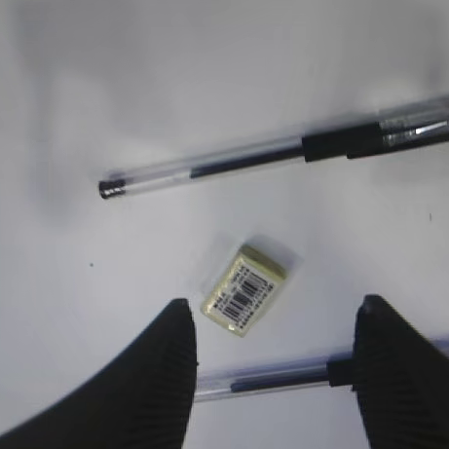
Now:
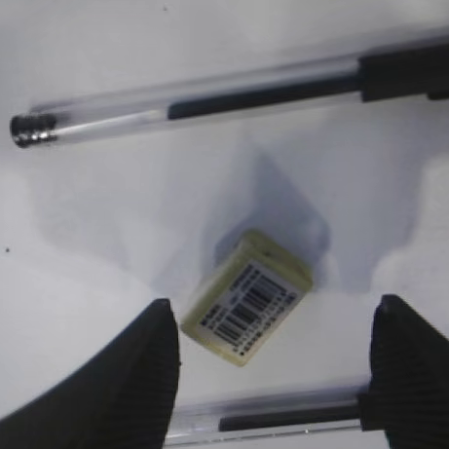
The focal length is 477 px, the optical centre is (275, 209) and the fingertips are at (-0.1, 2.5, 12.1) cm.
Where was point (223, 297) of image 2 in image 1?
[227, 288]
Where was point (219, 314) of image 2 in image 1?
[225, 299]
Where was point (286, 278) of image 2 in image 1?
[267, 273]
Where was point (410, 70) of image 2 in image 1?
[331, 142]
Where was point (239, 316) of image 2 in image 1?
[237, 300]
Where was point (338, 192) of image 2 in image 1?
[297, 217]
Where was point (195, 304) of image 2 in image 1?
[208, 293]
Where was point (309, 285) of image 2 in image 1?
[282, 278]
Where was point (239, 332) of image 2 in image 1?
[238, 312]
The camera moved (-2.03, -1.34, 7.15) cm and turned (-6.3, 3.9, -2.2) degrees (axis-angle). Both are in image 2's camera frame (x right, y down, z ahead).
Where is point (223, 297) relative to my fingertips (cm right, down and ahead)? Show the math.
In image 1: (227, 288)
Lens distortion: small
Corrected for the turn = (227, 288) rotated by (6.3, -3.9, 2.2) degrees = (193, 233)
Parallax in y = 233 - 297 = -64 px
Pixels from centre = 233 - 209 = 24 px
Depth = (focal length × move down - pixels from centre × move ahead) / parallax = (477 × (-1.34) - 24 × 7.15) / (-64) = (-639.18 - 171.6) / (-64) = -810.78 / (-64) = 12.7 cm
Right of the camera = (x - centre x) × depth / focal length = (223 - 275) × 12.7 / 477 = -1.4 cm
Down from the camera = (y - centre y) × depth / focal length = (297 - 209) × 12.7 / 477 = 2.3 cm
From the fingertips = (right, down, depth) - fingertips = (-1.4, 2.3, 12.7) - (-0.1, 2.5, 12.1) = (-1.3, -0.2, 0.6) cm
Between the fingers? maybe
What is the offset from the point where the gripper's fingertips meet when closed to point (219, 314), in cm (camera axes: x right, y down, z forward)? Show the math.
In image 1: (225, 299)
Lens distortion: small
Corrected for the turn = (225, 299) rotated by (6.3, -3.9, 2.2) degrees = (190, 244)
Parallax in y = 244 - 314 = -70 px
Pixels from centre = 244 - 209 = 35 px
Depth = (focal length × move down - pixels from centre × move ahead) / parallax = (477 × (-1.34) - 35 × 7.15) / (-70) = (-639.18 - 250.25) / (-70) = -889.43 / (-70) = 12.7 cm
Right of the camera = (x - centre x) × depth / focal length = (219 - 275) × 12.7 / 477 = -1.5 cm
Down from the camera = (y - centre y) × depth / focal length = (314 - 209) × 12.7 / 477 = 2.8 cm
From the fingertips = (right, down, depth) - fingertips = (-1.5, 2.8, 12.7) - (-0.1, 2.5, 12.1) = (-1.4, 0.3, 0.6) cm
Between the fingers? yes
